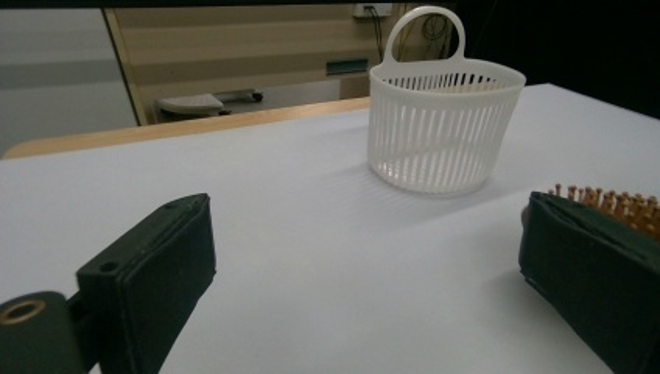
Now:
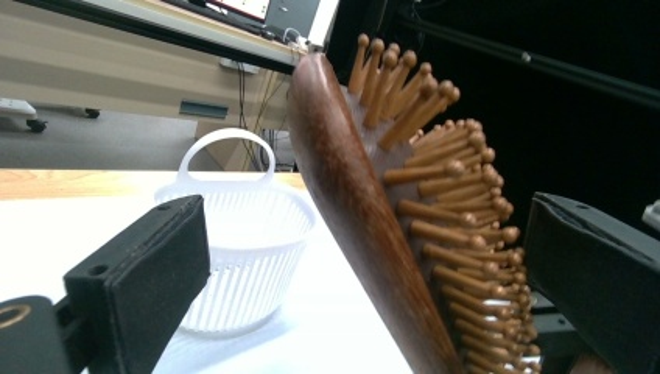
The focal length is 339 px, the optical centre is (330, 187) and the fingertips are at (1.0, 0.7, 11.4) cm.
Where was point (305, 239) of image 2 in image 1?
[521, 87]
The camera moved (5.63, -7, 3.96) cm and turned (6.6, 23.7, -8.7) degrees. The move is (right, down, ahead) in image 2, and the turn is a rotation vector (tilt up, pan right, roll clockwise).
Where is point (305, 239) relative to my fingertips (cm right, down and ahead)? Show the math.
Match in image 1: (521, 87)
Lens distortion: small
Without the rotation = (521, 87) rotated by (-6.6, -23.7, 8.7) degrees = (370, 154)
Parallax in y = 154 - 239 = -85 px
Pixels from centre = 154 - 187 = -33 px
Depth = (focal length * move down - pixels from centre * move ahead) / parallax = (339 * (-7) - (-33) * 3.96) / (-85) = (-2373 - (-130.68)) / (-85) = -2242.32 / (-85) = 26.4 cm
Right of the camera = (x - centre x) * depth / focal length = (305 - 330) * 26.4 / 339 = -1.9 cm
Down from the camera = (y - centre y) * depth / focal length = (239 - 187) * 26.4 / 339 = 4.0 cm
Offset = (right, down, depth) - fingertips = (-1.9, 4.0, 26.4) - (1.0, 0.7, 11.4) = (-2.9, 3.3, 15.0) cm
Would closing now pinch that exact spot? no
